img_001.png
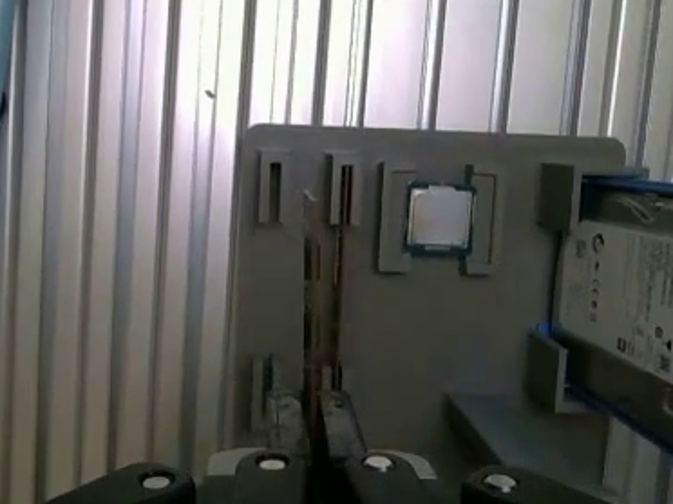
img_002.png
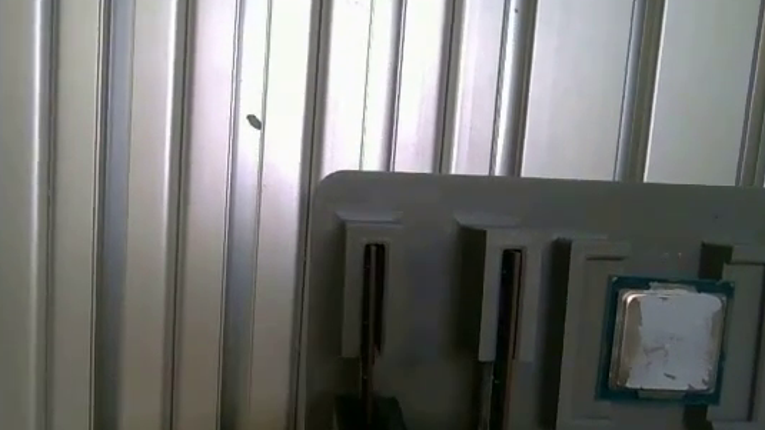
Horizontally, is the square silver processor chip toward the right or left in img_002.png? right
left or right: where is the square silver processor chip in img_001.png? right
